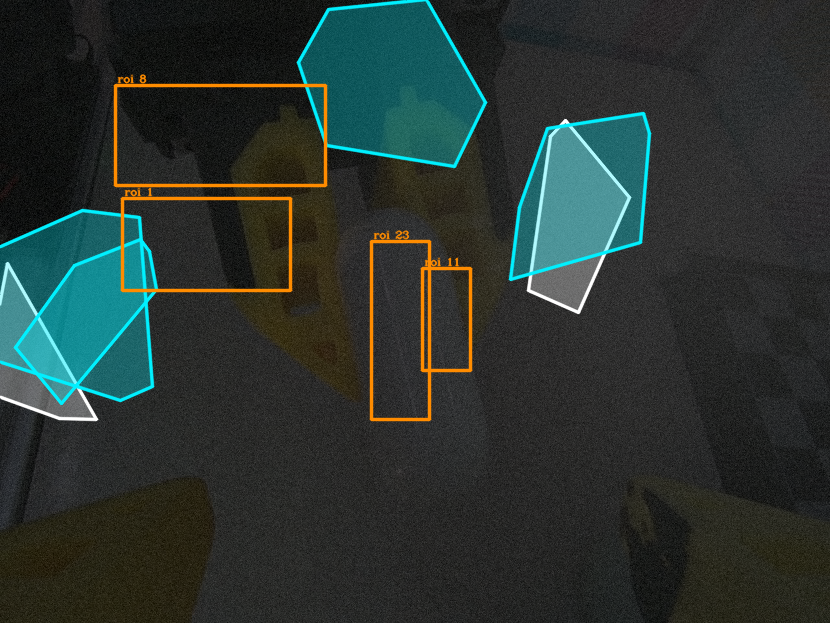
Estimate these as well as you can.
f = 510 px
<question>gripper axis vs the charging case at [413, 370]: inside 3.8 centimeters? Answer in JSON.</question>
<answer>{"estimate": true}</answer>
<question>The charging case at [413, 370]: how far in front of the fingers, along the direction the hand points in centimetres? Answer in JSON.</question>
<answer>{"estimate_cm": 1.0}</answer>
